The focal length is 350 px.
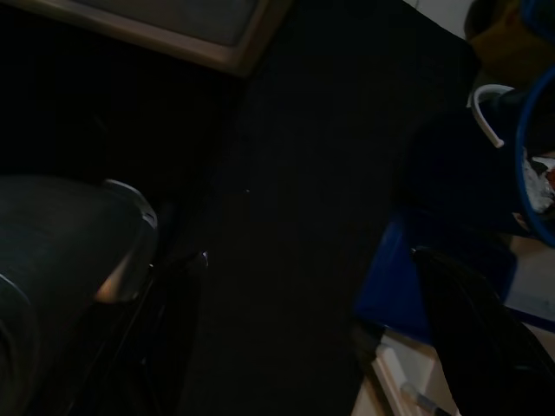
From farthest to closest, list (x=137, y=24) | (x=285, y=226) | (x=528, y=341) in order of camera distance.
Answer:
(x=285, y=226) > (x=137, y=24) > (x=528, y=341)

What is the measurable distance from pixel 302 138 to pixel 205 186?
0.150m

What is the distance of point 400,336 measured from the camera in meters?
0.562

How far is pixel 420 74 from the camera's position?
0.549 metres

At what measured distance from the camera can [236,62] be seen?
379mm

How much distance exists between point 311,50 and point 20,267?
443 millimetres

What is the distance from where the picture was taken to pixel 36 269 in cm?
15.4

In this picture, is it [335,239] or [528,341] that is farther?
[335,239]

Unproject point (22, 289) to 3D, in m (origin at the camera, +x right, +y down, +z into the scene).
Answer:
(-0.106, 0.035, 0.143)

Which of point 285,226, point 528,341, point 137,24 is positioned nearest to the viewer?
point 528,341

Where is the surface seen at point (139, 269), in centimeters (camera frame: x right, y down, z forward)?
(-12.5, 5.9, 31.0)

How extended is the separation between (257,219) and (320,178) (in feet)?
0.355

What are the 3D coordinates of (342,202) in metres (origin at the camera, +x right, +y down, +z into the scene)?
(0.092, -0.001, 0.514)

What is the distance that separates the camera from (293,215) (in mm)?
489

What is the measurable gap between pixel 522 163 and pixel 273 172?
0.933 feet

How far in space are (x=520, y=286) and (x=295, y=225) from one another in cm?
34.7

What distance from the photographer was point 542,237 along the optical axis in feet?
1.213

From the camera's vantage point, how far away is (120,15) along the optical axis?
332mm

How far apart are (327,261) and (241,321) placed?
0.486ft

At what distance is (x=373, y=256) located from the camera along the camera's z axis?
0.536 m

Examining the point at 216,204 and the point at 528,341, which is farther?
the point at 216,204

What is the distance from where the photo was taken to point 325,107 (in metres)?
0.499
